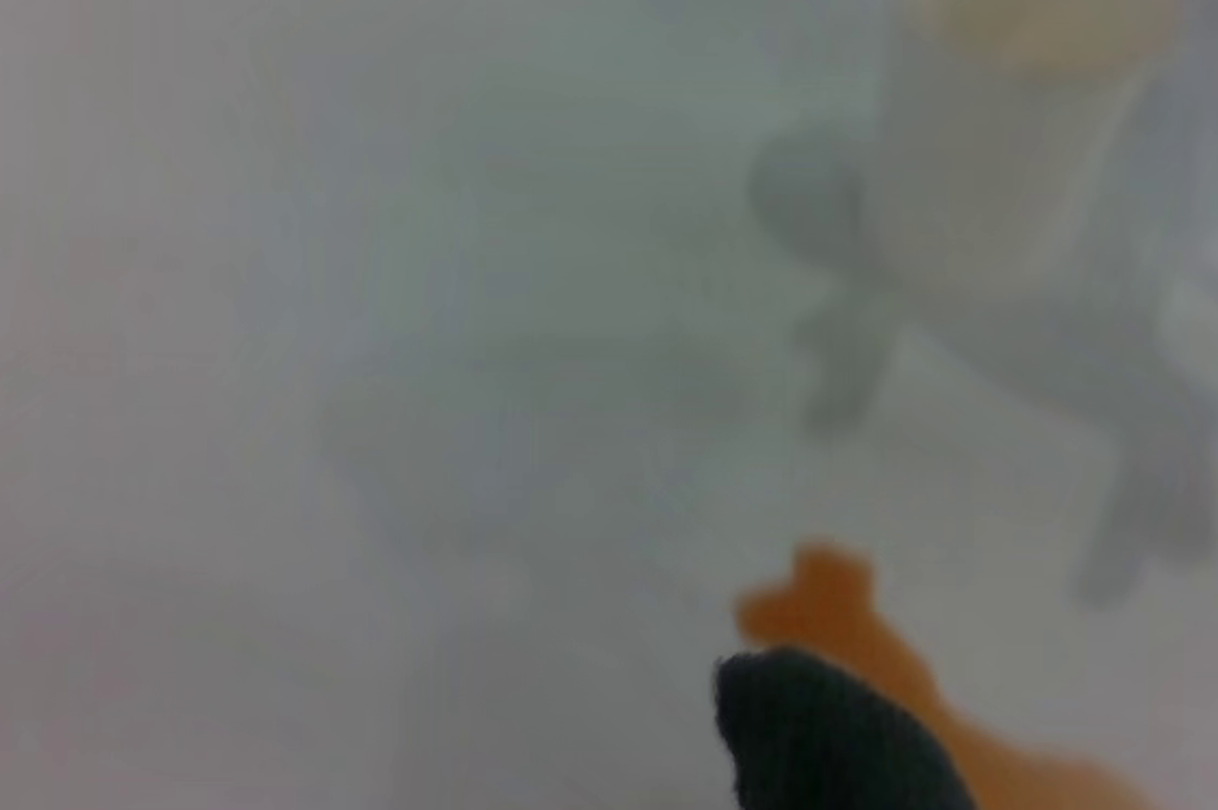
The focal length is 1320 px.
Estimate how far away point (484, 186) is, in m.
0.381
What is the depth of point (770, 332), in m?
0.352
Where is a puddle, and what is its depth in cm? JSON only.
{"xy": [844, 599], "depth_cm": 29.8}
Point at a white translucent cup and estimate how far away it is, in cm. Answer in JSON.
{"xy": [1029, 103], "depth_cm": 29.9}
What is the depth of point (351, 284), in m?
0.351
